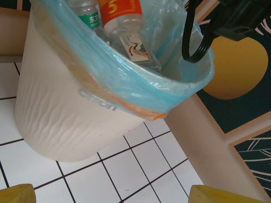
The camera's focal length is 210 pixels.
distance, fingertips to the orange-labelled bottle at (120,7) ... 0.228 m
the light blue bag at (151,82) left/right of gripper ... right
EE vertical move in image to aim at the light blue bag at (151,82) ... up
the light blue bag at (151,82) along-axis offset from the gripper tips ... 0.128 m
fingertip move to the green-labelled bottle at (88,16) ... left by 0.032 m, then up by 0.076 m, then forward by 0.250 m
